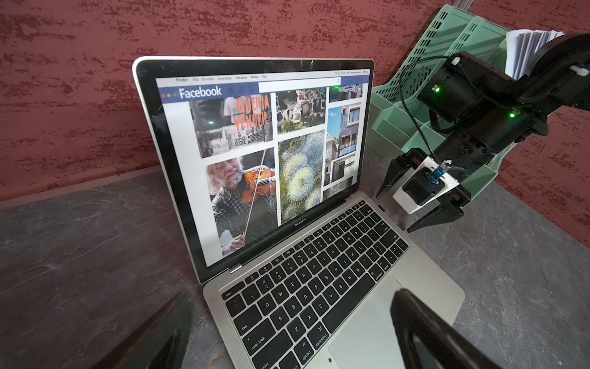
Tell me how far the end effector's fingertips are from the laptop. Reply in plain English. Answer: Measured from the fingertips, the laptop is 19 cm away.
